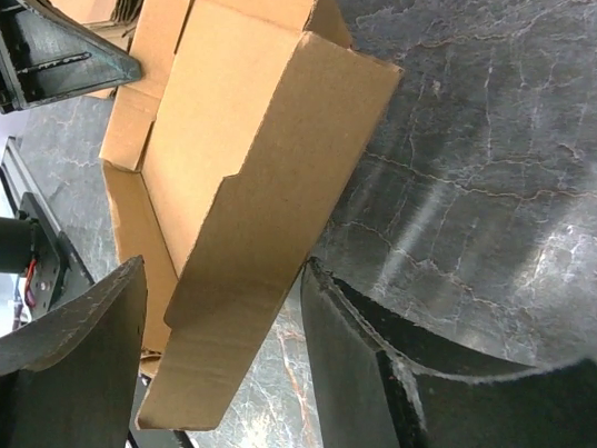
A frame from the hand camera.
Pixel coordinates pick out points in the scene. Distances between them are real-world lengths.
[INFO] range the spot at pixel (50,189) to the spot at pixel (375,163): 45 centimeters
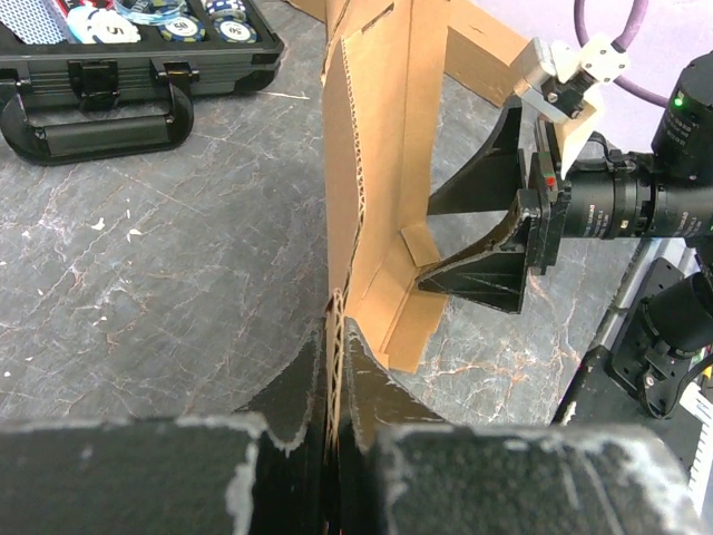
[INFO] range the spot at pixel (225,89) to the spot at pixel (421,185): 21 centimeters
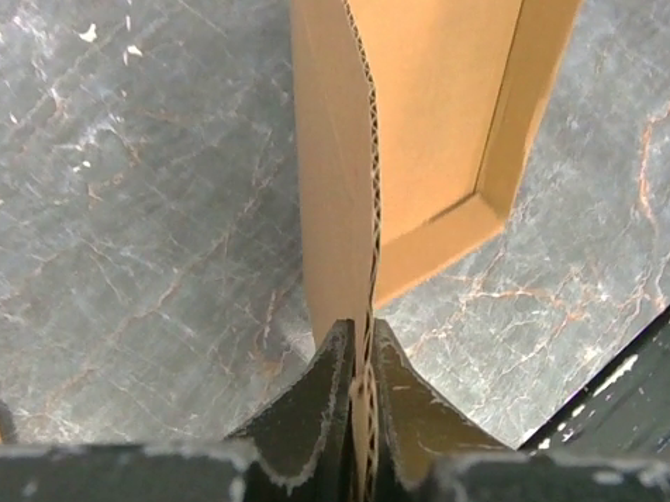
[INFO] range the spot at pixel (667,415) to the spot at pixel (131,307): 36 centimeters
